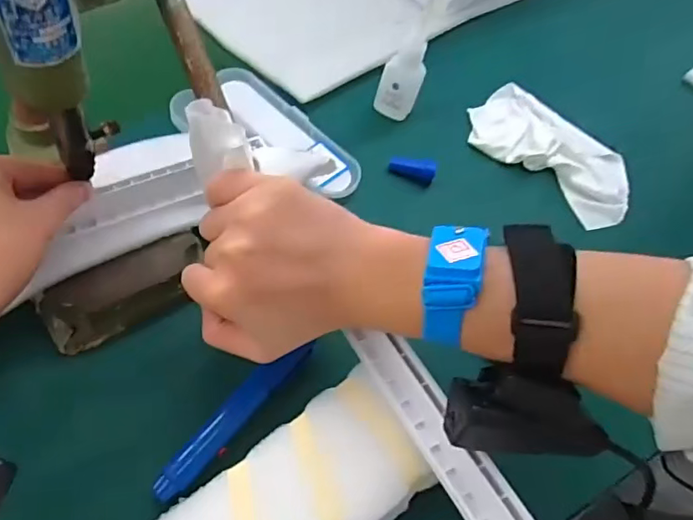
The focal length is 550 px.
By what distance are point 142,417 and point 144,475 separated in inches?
1.49

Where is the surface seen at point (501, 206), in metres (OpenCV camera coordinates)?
(0.136, -0.047, 0.539)

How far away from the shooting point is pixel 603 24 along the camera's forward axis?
2.281 ft

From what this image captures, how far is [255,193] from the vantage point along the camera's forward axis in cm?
28.8

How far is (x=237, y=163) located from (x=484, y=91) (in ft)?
1.16

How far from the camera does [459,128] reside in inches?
21.93

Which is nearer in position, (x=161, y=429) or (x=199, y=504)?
(x=199, y=504)

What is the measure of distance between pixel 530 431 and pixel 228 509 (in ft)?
0.54

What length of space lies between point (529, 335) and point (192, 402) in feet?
0.72

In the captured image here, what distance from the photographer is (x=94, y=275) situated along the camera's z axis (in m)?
0.35

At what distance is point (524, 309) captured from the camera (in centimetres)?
27.5

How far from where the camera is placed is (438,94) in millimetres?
574

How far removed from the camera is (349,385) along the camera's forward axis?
340 mm

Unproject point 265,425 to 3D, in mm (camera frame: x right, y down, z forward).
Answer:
(-50, 100, 318)

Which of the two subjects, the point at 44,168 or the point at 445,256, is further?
the point at 44,168

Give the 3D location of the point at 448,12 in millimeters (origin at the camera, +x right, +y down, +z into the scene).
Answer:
(101, -262, 638)

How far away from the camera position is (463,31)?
0.63 meters

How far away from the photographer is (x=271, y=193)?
0.29 metres

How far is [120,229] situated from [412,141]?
0.990ft

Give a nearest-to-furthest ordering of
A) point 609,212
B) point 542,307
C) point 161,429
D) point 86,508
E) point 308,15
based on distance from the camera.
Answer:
point 542,307, point 86,508, point 161,429, point 609,212, point 308,15

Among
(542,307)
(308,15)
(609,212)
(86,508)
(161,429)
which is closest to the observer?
(542,307)

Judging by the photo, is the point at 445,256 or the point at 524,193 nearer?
the point at 445,256

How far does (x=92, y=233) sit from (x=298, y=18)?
360 millimetres
